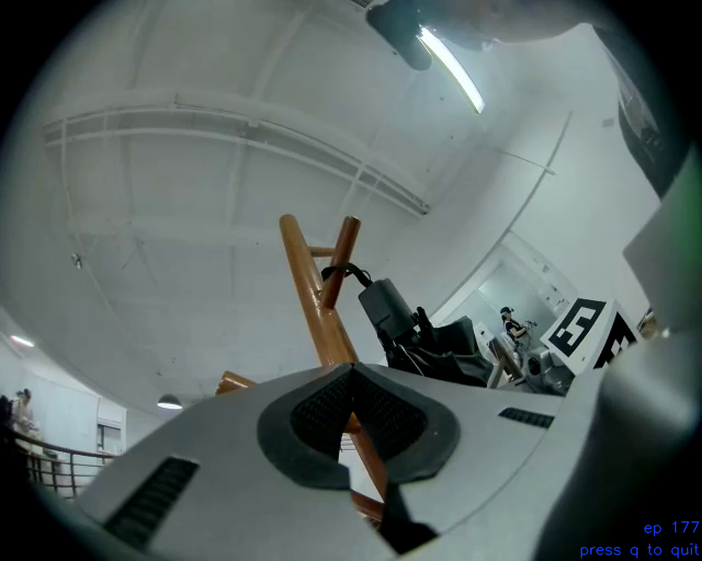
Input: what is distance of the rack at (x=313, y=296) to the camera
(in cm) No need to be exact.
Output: About 16 cm
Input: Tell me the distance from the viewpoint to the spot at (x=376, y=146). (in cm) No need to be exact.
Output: About 165 cm
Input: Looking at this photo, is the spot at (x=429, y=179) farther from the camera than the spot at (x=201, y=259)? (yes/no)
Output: Yes
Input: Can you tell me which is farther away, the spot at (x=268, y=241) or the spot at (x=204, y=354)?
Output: The spot at (x=204, y=354)
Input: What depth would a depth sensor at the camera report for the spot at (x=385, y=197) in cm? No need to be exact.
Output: About 218 cm
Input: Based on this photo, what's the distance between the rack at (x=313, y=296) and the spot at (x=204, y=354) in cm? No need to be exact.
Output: About 466 cm
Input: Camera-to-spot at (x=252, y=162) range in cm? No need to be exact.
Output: About 139 cm
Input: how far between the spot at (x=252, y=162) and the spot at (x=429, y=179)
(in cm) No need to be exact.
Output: About 247 cm
